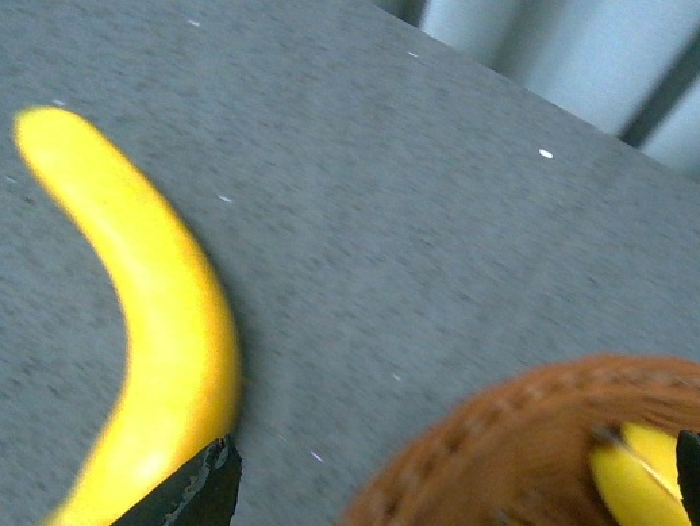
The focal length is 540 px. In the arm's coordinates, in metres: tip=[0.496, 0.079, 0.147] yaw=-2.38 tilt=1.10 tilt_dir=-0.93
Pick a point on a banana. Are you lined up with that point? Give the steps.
Banana: pixel (179, 395)
Spot straight below the gripper: (378, 519)
Gap right in the picture ≈ -0.064 m
Gap up in the picture ≈ 0.043 m
Picture right, in the arm's axes = (cos(yaw), sin(yaw)) = (cos(-2.38), sin(-2.38)) = (-0.724, -0.690)
Picture up, in the arm's axes = (-sin(yaw), cos(yaw)) = (0.690, -0.724)
Move = gap right * picture right + gap up * picture up = -0.064 * (-0.724, -0.690) + 0.043 * (0.690, -0.724) = (0.076, 0.013) m
Target = tip + move = (0.496, 0.079) + (0.076, 0.013) = (0.572, 0.092) m
Length of the move = sqrt(0.076^2 + 0.013^2) = 0.077 m
Lined up (within 0.02 m)? 0.077 >= 0.02, so no
